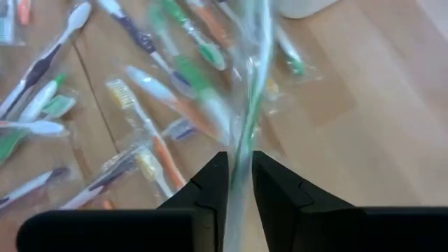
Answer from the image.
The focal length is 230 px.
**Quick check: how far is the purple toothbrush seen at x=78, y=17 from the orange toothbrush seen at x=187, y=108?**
160 mm

